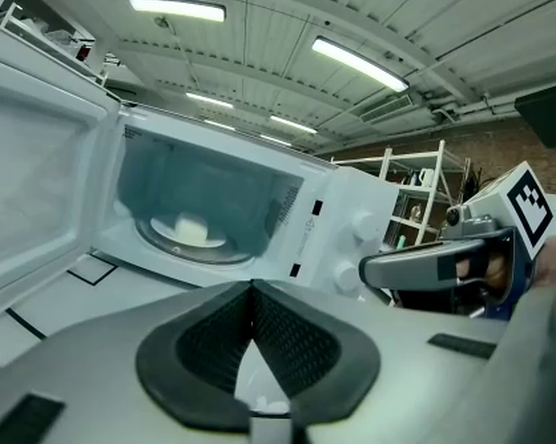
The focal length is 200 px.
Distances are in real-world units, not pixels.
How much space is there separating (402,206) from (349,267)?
2995 millimetres

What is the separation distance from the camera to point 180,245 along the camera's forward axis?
0.31 m

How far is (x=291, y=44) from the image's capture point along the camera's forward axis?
1990 mm

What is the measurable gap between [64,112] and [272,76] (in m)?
3.58

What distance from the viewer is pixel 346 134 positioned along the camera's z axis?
13.090ft

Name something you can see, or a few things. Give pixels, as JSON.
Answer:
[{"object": "white shelving rack", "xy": [415, 196]}]

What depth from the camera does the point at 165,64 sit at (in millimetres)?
2682

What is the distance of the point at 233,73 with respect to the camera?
2834 millimetres

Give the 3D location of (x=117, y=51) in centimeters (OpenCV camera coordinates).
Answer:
(-279.2, -295.4, 206.2)

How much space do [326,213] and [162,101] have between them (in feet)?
14.83

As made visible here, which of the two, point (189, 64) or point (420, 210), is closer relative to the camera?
point (420, 210)

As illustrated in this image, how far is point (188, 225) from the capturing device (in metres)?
0.34

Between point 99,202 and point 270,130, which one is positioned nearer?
point 99,202

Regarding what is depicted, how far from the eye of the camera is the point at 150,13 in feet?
4.76

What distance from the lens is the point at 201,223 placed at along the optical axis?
1.185ft

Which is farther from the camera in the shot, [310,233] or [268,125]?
[268,125]

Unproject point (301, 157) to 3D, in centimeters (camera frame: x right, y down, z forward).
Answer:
(3.5, -9.1, 27.7)

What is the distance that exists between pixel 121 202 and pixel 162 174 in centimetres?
17.1
